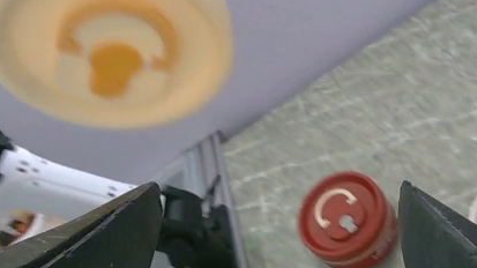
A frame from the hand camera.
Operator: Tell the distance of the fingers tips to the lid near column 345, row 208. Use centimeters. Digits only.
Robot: 42.1
